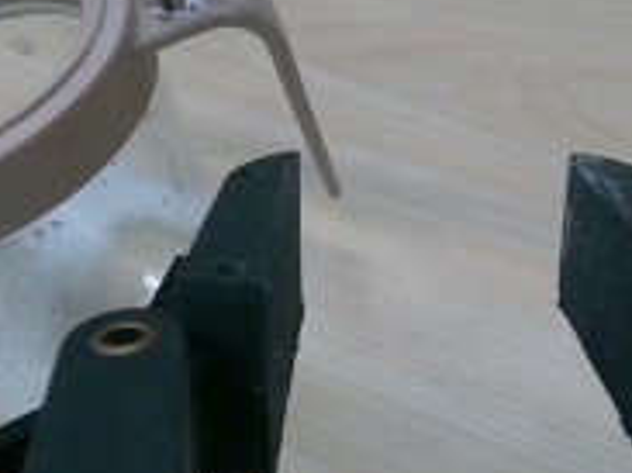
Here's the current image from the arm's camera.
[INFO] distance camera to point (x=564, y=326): 18.7 centimetres.
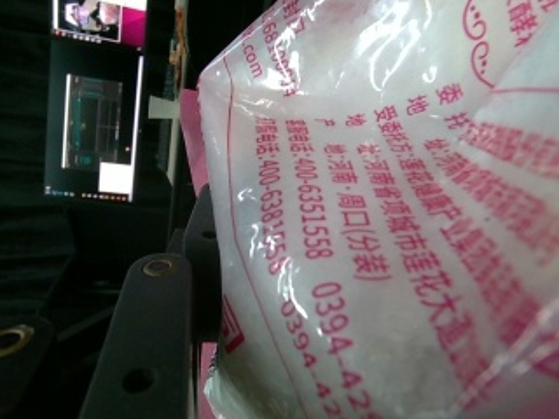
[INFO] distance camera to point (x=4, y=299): 170.1 centimetres.
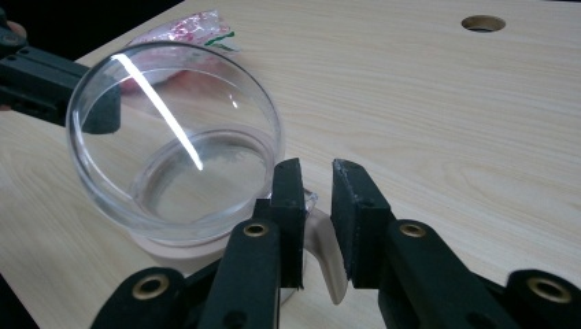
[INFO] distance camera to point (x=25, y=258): 24.2 centimetres.
